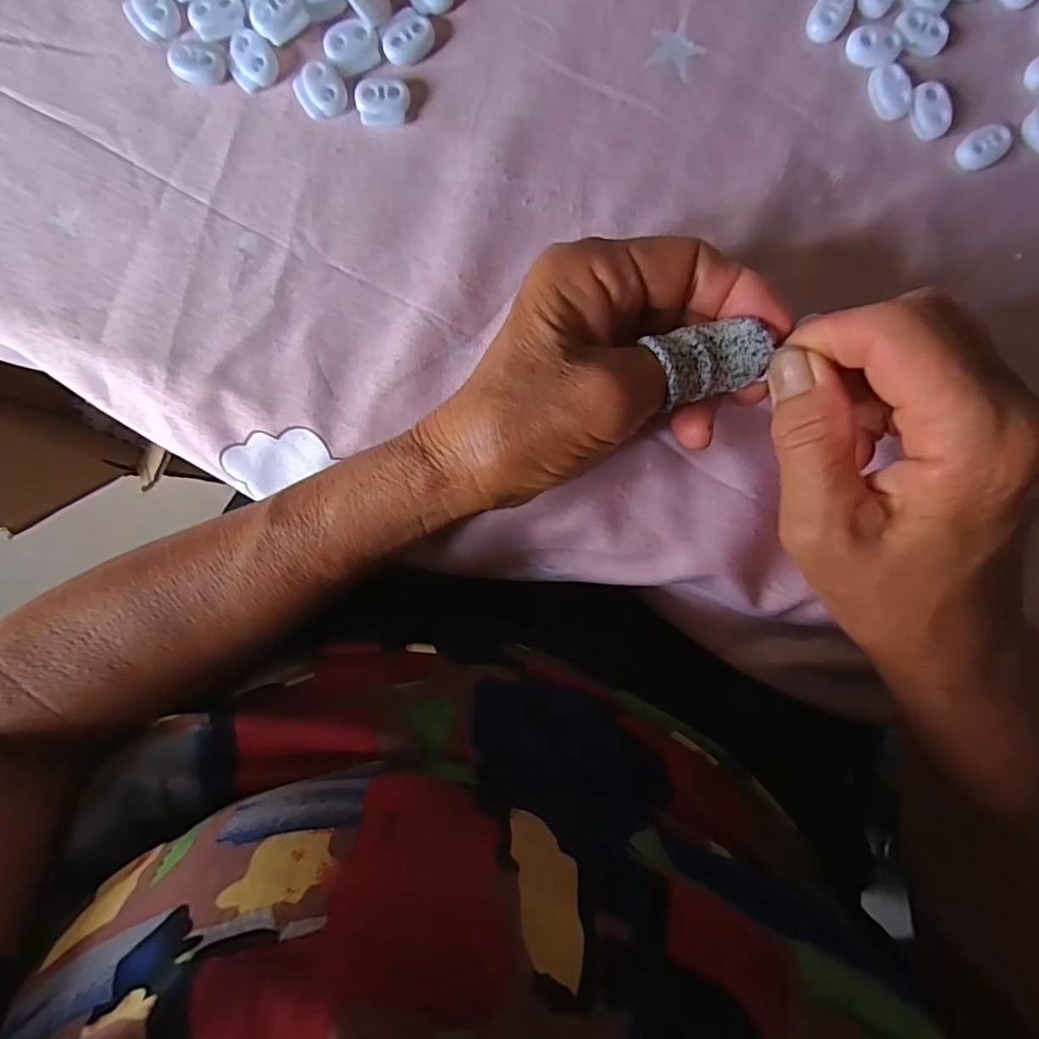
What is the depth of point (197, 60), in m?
0.232
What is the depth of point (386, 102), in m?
0.233
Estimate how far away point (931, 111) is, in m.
0.236
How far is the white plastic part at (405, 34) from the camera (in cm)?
23.7
